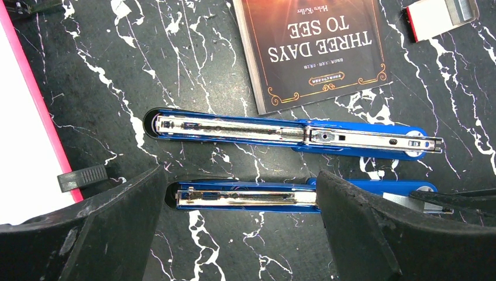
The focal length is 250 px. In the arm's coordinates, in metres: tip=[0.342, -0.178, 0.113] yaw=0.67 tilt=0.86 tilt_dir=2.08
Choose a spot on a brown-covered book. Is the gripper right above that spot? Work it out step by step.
Brown-covered book: pixel (312, 39)
Where the gripper would land: (223, 158)
Gap right in the picture: about 0.084 m
Gap up in the picture: about 0.114 m
Picture right, in the arm's axes = (cos(yaw), sin(yaw)) = (cos(0.67), sin(0.67)) = (0.784, 0.621)
Picture up, in the arm's axes = (-sin(yaw), cos(yaw)) = (-0.621, 0.784)
Move = gap right * picture right + gap up * picture up = 0.084 * (0.784, 0.621) + 0.114 * (-0.621, 0.784) = (-0.005, 0.142) m
New position = tip + move = (0.342, -0.178) + (-0.005, 0.142) = (0.337, -0.036) m
Length of the move = sqrt((-0.005)^2 + 0.142^2) = 0.142 m
Lined up (within 0.02 m)? 0.142 >= 0.02, so no
